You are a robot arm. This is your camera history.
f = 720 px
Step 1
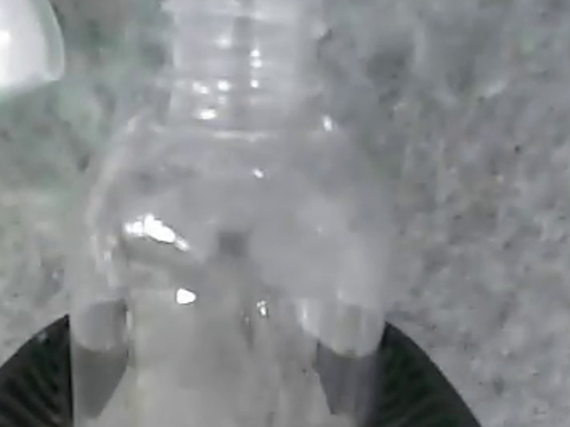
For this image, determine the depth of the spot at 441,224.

4.9 inches

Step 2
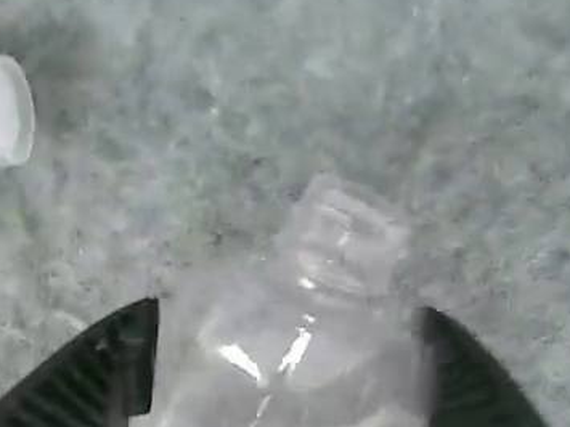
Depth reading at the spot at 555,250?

5.7 inches

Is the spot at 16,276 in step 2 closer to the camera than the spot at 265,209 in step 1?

no

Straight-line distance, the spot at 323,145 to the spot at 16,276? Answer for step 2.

2.5 inches

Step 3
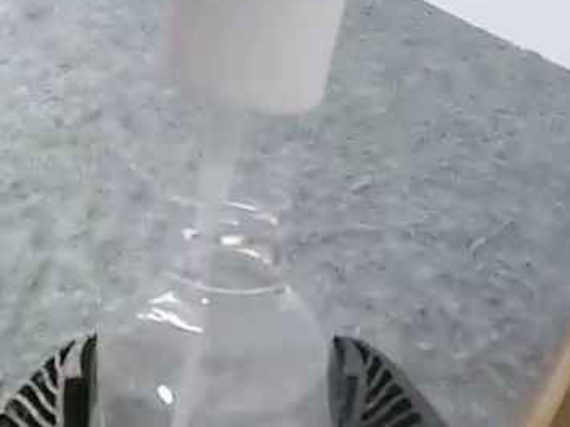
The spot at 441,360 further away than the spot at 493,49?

no

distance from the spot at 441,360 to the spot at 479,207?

3.8 inches

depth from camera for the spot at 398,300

12.1 inches

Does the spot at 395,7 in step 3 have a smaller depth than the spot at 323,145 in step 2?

no

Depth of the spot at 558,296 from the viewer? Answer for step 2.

5.9 inches

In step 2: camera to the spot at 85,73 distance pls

4.9 inches

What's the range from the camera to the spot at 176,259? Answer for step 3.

12.0 inches

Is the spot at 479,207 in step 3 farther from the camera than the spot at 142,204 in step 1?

yes

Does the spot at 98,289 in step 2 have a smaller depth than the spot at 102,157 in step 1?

no

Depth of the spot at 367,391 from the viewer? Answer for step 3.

4.4 inches

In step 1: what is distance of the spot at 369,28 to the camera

4.4 inches

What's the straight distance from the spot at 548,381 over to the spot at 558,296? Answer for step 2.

0.8 inches

